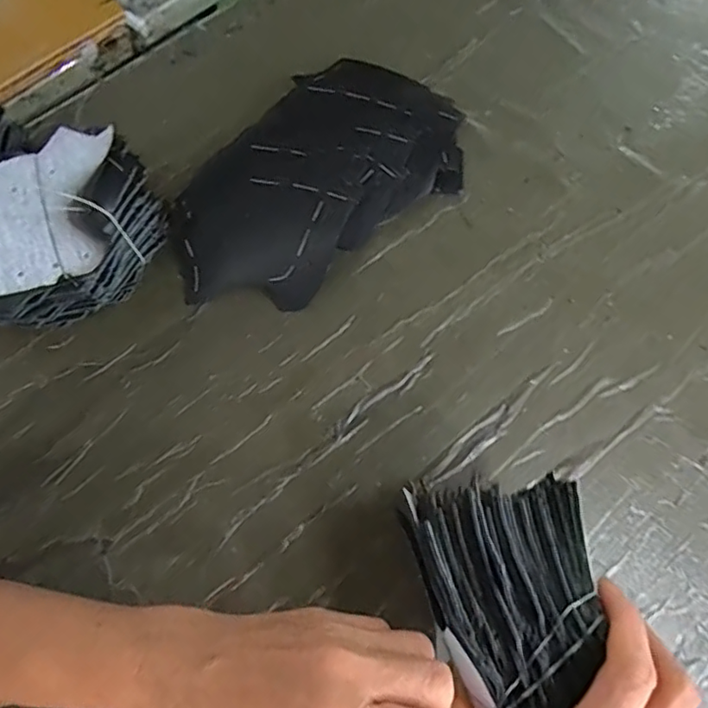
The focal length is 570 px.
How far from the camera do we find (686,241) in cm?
46.1

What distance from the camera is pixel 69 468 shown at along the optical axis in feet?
1.315

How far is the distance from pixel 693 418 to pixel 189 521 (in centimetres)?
36.2

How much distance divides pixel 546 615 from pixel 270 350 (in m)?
0.256

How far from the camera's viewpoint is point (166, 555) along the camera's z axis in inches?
15.02

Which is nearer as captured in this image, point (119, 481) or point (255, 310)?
point (119, 481)

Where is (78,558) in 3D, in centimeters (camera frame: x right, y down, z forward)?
(-18.3, 13.6, 38.1)

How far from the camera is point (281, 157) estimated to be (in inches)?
17.05

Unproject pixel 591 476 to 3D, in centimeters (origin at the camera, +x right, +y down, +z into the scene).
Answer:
(16.6, 8.5, 40.0)

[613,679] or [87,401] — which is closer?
[613,679]

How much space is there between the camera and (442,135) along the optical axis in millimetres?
465

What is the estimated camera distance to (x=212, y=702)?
0.227 meters

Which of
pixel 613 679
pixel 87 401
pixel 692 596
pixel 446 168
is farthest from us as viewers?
pixel 446 168

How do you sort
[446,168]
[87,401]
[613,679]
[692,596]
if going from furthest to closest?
1. [446,168]
2. [87,401]
3. [692,596]
4. [613,679]

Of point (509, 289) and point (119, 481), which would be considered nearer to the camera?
point (119, 481)

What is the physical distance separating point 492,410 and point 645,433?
10.9cm

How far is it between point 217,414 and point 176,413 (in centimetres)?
3.0

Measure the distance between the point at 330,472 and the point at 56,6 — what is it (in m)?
0.556

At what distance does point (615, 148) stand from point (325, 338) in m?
0.301

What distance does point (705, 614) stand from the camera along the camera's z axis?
368mm

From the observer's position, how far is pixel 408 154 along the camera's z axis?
0.448 metres

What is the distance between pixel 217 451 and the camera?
0.407 metres

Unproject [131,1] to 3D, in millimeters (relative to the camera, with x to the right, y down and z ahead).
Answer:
(-223, -353, 572)
